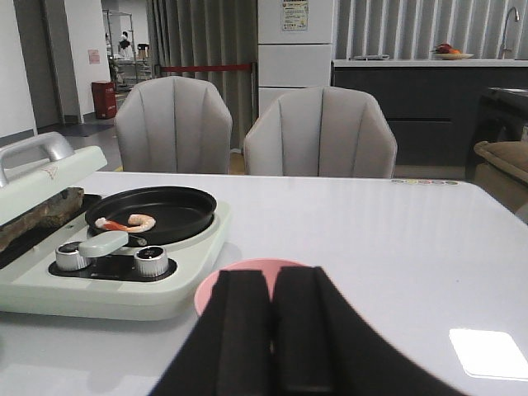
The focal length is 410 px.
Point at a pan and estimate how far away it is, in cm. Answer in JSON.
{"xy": [153, 212], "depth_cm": 57.4}
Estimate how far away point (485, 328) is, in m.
0.420
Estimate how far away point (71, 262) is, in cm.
41.1
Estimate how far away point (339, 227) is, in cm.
65.9
